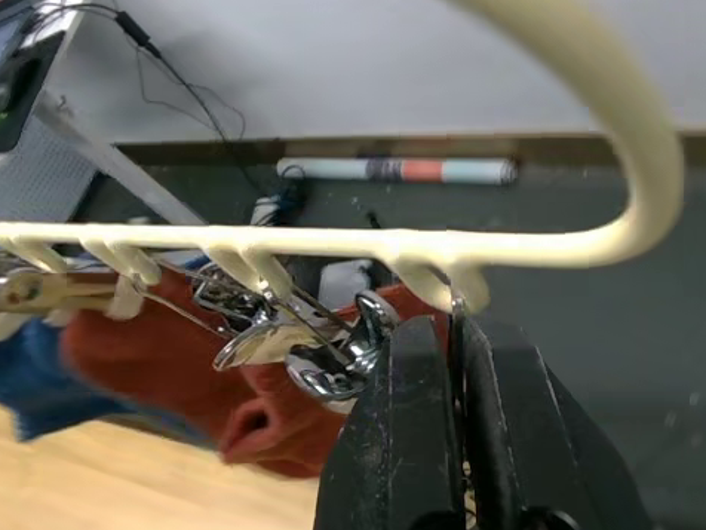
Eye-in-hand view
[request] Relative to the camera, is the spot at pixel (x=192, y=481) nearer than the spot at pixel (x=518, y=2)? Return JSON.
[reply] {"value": false}
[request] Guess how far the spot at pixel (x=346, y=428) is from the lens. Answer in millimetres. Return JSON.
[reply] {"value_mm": 71}
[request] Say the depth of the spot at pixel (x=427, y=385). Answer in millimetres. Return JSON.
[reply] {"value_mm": 73}
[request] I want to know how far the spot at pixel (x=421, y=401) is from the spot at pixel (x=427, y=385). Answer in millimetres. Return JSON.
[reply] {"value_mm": 3}
